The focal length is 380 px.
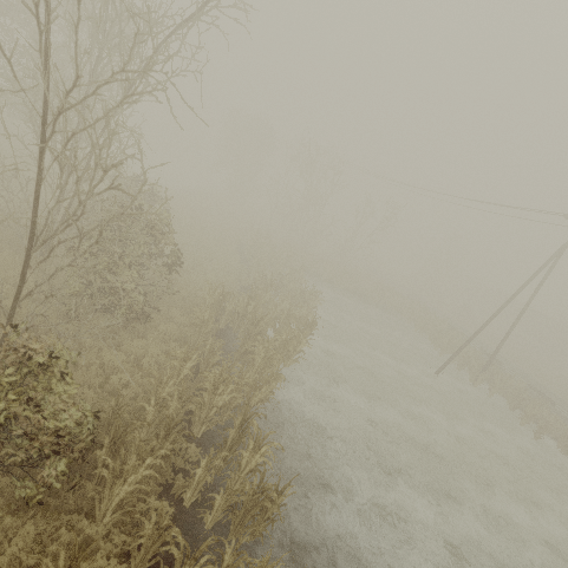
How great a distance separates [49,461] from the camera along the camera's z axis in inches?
250

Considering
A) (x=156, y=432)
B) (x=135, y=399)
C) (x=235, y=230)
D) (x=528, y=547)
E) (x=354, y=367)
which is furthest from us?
(x=235, y=230)

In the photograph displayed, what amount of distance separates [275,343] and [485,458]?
11.2 meters

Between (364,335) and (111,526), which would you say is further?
(364,335)

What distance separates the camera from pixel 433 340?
29.5m

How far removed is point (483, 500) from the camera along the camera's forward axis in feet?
42.8

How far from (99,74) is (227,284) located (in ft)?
35.1

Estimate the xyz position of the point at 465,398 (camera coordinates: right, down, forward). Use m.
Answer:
(11.21, 7.05, 22.05)

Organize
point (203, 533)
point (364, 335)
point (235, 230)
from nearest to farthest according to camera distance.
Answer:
1. point (203, 533)
2. point (364, 335)
3. point (235, 230)

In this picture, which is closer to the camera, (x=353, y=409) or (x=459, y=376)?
(x=353, y=409)

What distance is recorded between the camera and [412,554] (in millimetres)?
9350

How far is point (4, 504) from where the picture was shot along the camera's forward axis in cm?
667

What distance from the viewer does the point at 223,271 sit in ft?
73.1

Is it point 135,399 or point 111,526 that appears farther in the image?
point 135,399

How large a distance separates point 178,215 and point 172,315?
16.2 m

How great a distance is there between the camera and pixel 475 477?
1425 cm

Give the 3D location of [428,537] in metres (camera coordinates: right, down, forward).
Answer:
(4.08, 7.16, 10.13)

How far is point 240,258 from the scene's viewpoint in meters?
27.8

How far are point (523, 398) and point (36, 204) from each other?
2692 cm

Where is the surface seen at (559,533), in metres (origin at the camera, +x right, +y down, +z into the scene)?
(10.47, 9.48, 13.18)

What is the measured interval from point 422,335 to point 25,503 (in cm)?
2952
